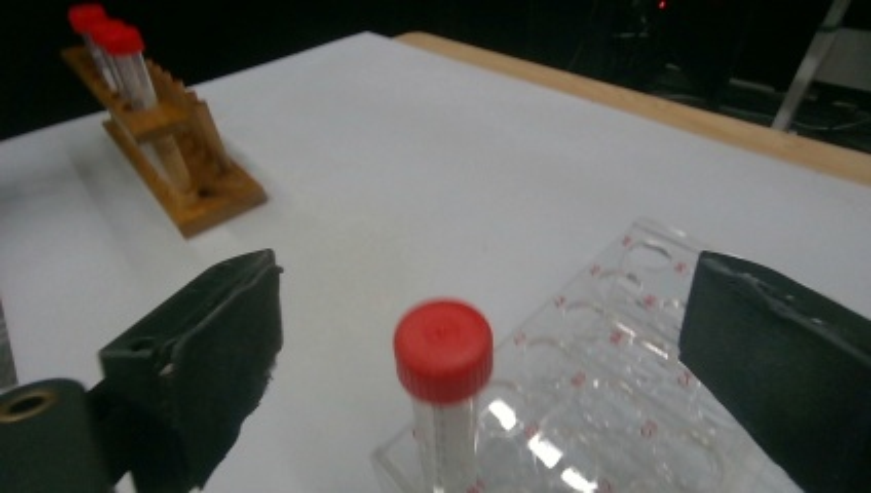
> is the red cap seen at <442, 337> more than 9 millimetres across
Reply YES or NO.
YES
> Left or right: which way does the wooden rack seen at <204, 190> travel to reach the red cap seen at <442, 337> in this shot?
right
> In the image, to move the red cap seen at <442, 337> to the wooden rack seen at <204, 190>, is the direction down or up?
up
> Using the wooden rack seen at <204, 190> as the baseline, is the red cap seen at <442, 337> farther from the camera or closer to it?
closer
